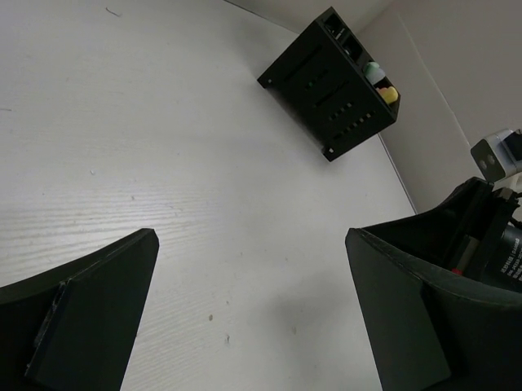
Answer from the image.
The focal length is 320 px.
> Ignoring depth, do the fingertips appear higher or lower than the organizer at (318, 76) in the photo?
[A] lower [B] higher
[A] lower
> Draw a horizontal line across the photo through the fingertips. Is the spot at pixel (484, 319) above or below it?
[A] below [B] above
[A] below
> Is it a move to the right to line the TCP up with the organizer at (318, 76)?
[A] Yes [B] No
[A] Yes
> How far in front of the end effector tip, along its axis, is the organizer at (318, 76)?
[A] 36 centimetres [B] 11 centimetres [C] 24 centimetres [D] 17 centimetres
[A] 36 centimetres
